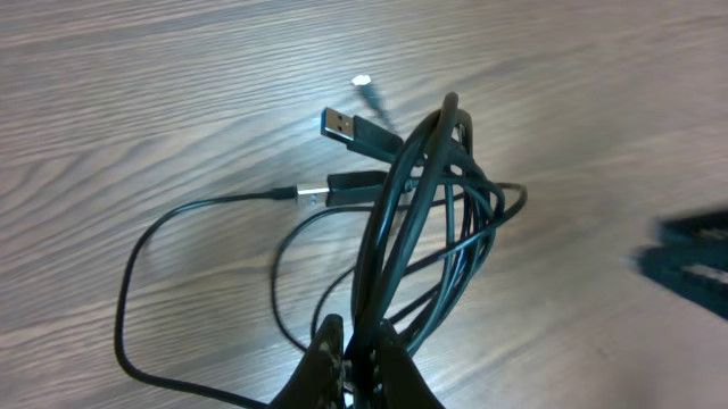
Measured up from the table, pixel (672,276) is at 192 millimetres.
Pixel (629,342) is 0 millimetres above the table.
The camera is 339 millimetres above the table.
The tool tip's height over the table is 247 millimetres.
